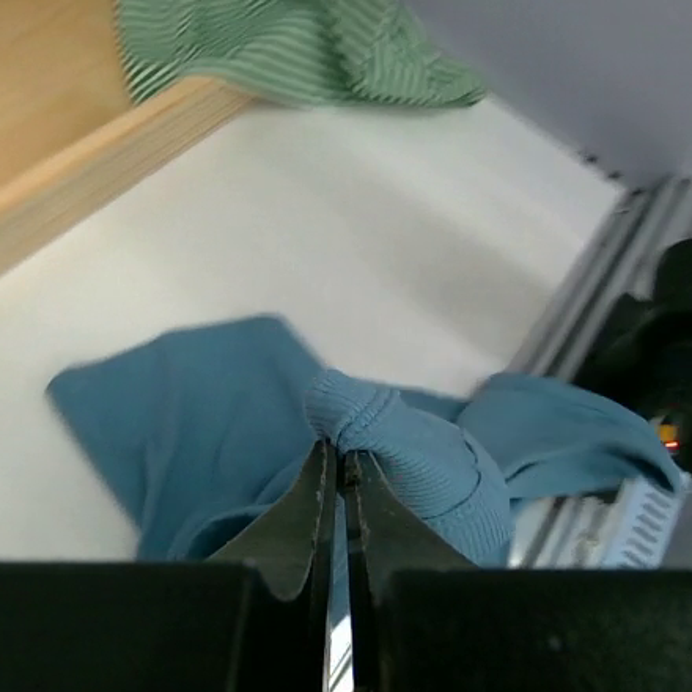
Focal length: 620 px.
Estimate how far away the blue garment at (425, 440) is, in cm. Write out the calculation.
Physical span ≈ 38.6 cm
Edges: (75, 436), (660, 444)
Span in pixels = √((660 - 75)² + (444 - 436)²) = 585 px
Depth = focal length · physical span / span in pixels = 620 · 38.6 / 585 = 40.9 cm
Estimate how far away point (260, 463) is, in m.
0.370
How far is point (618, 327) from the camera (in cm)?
49.0
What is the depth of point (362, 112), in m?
0.542
